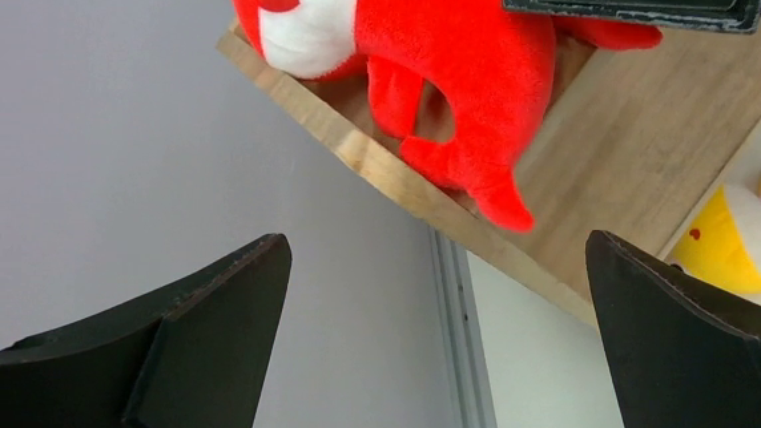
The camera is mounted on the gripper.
Input: Find the left/right offset of the yellow doll relative to the tips of the gripper. Round it.
Output: 11 inches to the right or so.
Input: How far is it, along the gripper's heading, from the fingertips to the yellow doll? Round it.
Output: 7 inches.
